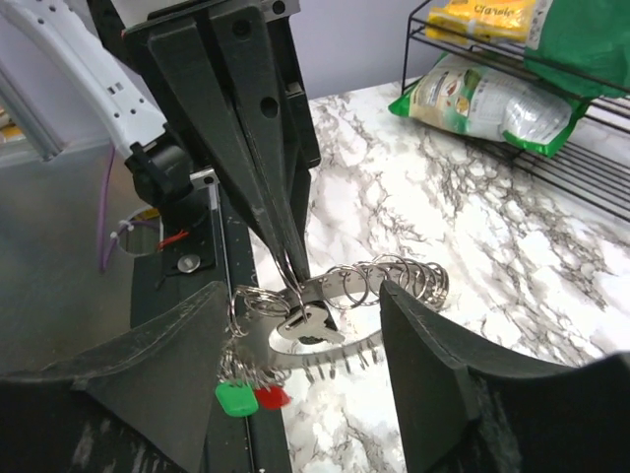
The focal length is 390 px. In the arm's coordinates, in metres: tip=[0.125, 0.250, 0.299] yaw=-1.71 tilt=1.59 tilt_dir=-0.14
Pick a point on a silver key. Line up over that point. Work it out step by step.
Silver key: pixel (296, 327)
Going straight down, the gripper lands at: (311, 345)
Error right in the picture: about -0.006 m
Error up in the picture: about 0.005 m
Picture right, in the arm's axes = (cos(yaw), sin(yaw)) = (cos(-1.71), sin(-1.71)) = (-0.139, -0.990)
Picture up, in the arm's axes = (-sin(yaw), cos(yaw)) = (0.990, -0.139)
Move = error right * picture right + error up * picture up = -0.006 * (-0.139, -0.990) + 0.005 * (0.990, -0.139) = (0.006, 0.005) m
Goal = tip + move = (0.125, 0.250) + (0.006, 0.005) = (0.131, 0.255) m
Distance to move = sqrt(0.006^2 + 0.005^2) = 0.008 m
Lined up before the move (within 0.02 m)? 0.008 < 0.02, so yes
